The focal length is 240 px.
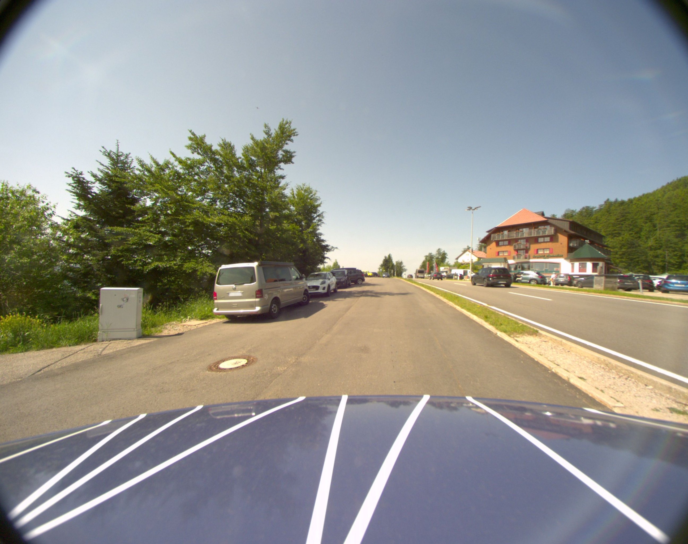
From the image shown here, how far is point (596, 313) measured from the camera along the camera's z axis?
8120 mm

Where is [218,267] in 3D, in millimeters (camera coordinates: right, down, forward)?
(-5969, -339, 11322)

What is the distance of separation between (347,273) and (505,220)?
63.7m

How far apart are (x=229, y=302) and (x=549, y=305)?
12537 millimetres

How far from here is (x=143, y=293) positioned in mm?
11591

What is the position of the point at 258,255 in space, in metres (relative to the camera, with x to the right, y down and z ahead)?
(-4.66, -1.02, 12.89)

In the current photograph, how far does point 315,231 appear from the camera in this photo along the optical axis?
2167cm

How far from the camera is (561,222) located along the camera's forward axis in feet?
193

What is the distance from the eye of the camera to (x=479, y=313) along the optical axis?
8.15m

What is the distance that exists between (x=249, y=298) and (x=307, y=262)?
552 inches

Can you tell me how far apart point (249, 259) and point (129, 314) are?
7.21 m

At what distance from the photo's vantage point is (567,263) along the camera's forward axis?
2239 inches

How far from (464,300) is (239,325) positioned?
33.5ft

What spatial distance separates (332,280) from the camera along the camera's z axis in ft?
53.9

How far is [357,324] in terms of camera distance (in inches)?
296

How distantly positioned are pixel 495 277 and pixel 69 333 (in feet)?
72.1

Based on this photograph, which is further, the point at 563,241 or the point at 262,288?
the point at 563,241

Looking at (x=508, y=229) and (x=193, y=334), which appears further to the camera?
(x=508, y=229)

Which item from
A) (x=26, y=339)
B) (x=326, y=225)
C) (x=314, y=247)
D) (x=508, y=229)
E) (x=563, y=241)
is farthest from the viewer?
(x=508, y=229)

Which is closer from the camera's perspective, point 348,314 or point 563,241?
point 348,314

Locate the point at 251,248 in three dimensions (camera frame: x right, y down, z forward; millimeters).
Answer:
(-4686, -1298, 12097)

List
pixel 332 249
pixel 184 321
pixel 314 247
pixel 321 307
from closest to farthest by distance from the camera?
pixel 184 321 → pixel 321 307 → pixel 314 247 → pixel 332 249

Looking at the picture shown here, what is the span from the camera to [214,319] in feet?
25.6
